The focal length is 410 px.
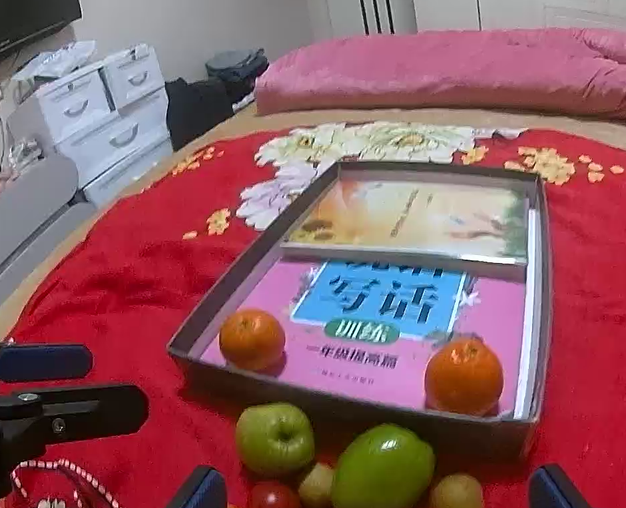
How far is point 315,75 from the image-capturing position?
0.835m

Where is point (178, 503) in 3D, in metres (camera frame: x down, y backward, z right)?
(0.059, -0.084, -0.036)

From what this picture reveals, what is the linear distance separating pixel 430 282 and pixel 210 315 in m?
0.162

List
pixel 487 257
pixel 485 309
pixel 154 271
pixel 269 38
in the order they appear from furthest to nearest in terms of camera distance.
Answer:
1. pixel 269 38
2. pixel 154 271
3. pixel 487 257
4. pixel 485 309

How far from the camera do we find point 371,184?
0.438m

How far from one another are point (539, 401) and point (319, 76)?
81.3 cm

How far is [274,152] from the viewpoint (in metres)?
0.585

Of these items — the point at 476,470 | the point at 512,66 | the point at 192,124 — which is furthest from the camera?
the point at 192,124

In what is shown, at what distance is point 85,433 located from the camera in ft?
0.366

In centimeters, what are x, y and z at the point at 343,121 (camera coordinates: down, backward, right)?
(-24.6, -72.6, 4.7)

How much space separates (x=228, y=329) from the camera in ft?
0.808

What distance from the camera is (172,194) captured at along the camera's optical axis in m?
0.560

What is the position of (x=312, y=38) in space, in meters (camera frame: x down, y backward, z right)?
(-1.857, -3.146, -0.076)

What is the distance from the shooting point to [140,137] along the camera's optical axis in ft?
4.862

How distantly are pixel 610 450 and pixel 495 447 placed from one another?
2.57 inches

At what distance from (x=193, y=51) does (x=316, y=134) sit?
199.6cm

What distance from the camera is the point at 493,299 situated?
0.866 ft

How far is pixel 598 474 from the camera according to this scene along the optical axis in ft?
0.457

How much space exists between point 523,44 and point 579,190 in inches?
33.53

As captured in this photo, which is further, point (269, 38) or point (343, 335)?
point (269, 38)

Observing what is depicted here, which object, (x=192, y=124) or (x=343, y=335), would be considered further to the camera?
(x=192, y=124)

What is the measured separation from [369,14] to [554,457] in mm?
3518

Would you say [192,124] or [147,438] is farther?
[192,124]
